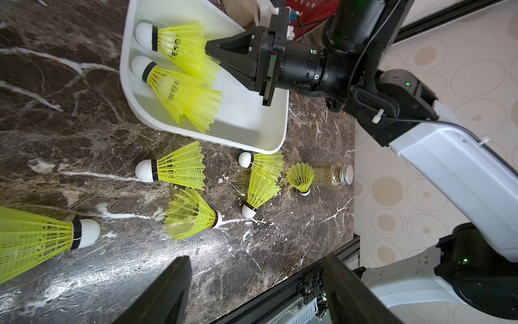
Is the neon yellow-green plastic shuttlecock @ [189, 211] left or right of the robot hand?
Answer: left
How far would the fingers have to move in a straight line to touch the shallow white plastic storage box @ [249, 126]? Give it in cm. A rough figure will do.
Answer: 28
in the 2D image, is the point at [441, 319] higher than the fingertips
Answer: no
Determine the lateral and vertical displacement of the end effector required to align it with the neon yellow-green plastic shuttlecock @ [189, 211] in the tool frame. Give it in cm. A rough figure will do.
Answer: left: 10 / down: 10
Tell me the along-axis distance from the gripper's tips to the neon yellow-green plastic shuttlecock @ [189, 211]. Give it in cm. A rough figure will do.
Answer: 15
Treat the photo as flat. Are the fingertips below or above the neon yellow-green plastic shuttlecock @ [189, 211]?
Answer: below
